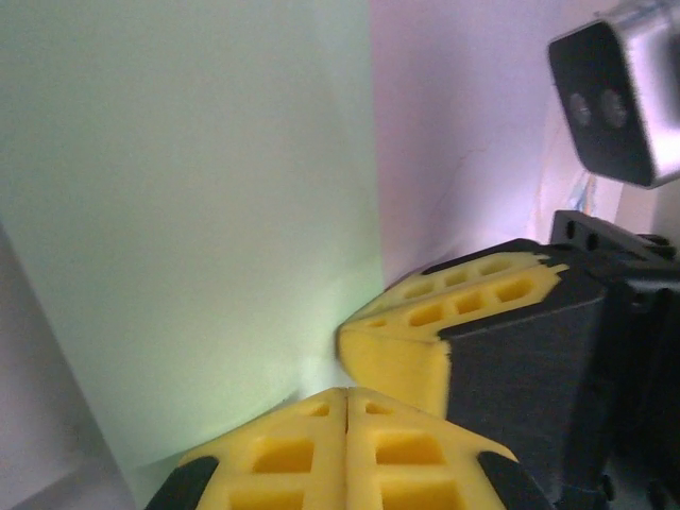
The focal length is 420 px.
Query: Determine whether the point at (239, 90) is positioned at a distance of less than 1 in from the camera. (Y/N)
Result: N
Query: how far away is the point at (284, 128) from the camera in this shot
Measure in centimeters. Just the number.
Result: 9.4
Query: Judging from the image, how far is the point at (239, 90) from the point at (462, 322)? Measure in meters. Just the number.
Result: 0.074
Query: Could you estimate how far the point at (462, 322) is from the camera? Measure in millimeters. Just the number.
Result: 105
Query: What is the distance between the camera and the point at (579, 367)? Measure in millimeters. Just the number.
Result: 99
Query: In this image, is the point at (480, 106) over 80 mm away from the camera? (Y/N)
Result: Y
